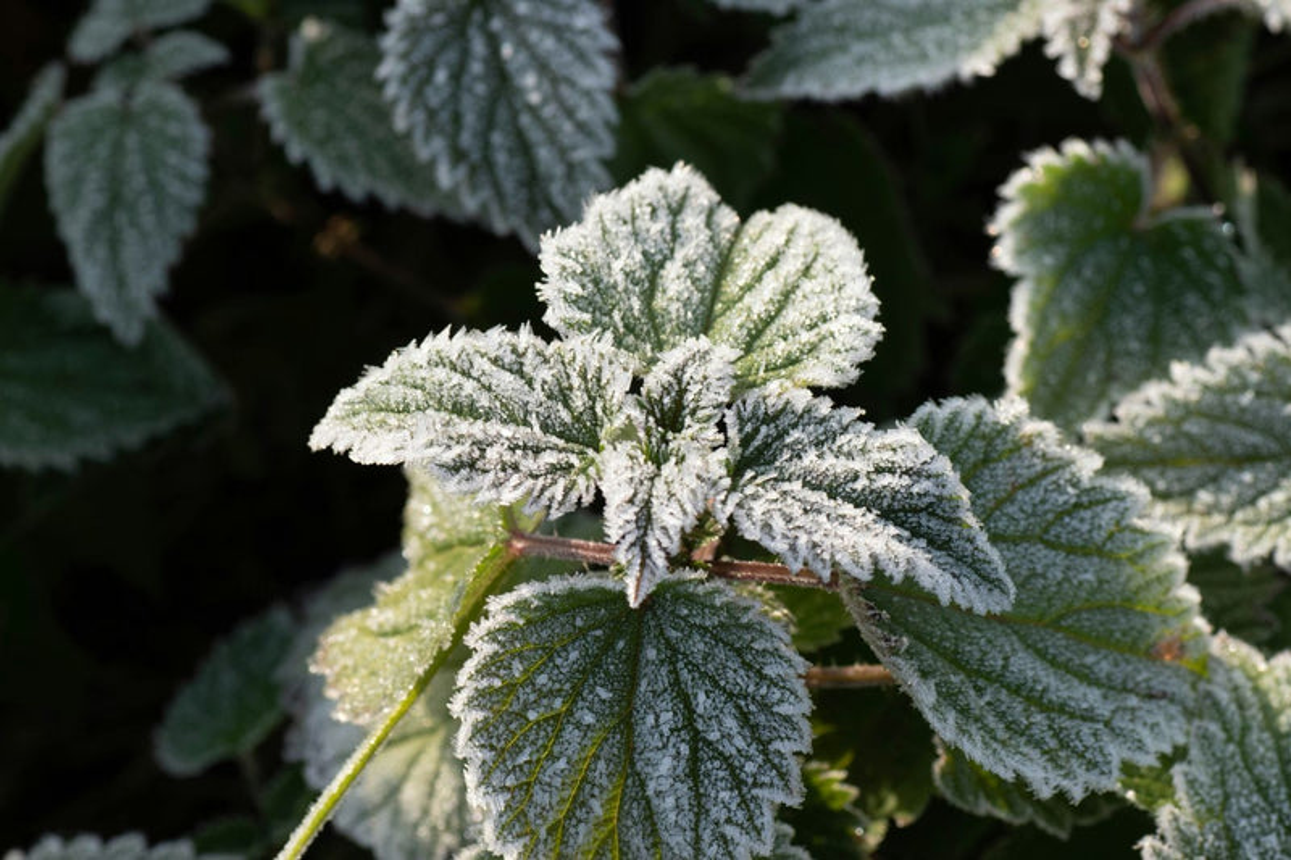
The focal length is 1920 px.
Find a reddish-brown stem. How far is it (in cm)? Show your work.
Location: (849, 676)
Edge pixels: (804, 678), (894, 678)
Apparent size = 894 - 804 = 90 px
Physical size ~ 1.0 cm
Depth = focal length * physical size / apparent size = 1920 * 1.0 / 90 = 21.3 cm
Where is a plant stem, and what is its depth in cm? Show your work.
Location: (607, 560)
Edge pixels: (507, 544), (836, 586)
Apparent size = sqrt((836 - 507)**2 + (586 - 544)**2) = 332 px
Physical size ~ 3.5 cm
Depth = focal length * physical size / apparent size = 1920 * 3.5 / 332 = 20.2 cm
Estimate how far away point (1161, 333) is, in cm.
26.1
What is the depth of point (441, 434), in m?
0.19
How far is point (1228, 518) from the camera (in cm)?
23.2
